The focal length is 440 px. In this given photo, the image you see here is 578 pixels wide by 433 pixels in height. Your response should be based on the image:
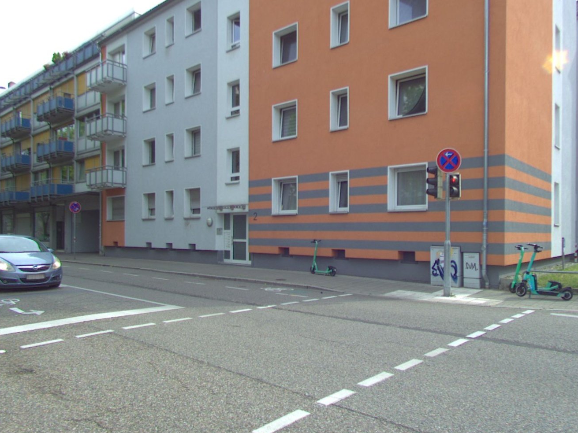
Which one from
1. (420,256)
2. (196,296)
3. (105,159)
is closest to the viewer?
(196,296)

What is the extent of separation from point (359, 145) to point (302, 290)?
495 cm

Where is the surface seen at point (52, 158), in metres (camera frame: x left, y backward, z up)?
(15.64, -29.56, 3.74)

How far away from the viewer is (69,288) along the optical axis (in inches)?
487

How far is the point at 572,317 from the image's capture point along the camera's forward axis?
7.88 metres

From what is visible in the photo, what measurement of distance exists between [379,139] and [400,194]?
1.82 metres

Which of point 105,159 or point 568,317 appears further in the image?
point 105,159

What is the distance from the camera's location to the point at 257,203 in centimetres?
1731

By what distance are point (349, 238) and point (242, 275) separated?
4143 mm

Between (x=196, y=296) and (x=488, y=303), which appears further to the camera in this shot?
(x=196, y=296)

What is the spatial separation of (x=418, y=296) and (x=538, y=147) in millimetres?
6786

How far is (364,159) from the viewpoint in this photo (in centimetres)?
1407

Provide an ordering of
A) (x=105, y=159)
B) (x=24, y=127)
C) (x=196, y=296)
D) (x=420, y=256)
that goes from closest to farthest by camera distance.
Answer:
(x=196, y=296) < (x=420, y=256) < (x=105, y=159) < (x=24, y=127)

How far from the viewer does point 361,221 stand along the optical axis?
14.1m

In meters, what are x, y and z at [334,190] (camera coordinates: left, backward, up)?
(-1.57, -15.11, 0.88)

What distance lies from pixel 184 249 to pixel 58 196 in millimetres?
13223

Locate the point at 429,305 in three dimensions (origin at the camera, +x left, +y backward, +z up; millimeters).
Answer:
(-3062, -9447, -1880)

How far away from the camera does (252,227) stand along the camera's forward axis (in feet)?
57.1

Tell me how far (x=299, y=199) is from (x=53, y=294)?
8.24 metres

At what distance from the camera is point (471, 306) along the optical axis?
906cm

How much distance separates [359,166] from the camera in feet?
46.4

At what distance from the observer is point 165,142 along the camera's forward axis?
21934mm

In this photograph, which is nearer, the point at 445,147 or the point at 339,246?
the point at 445,147
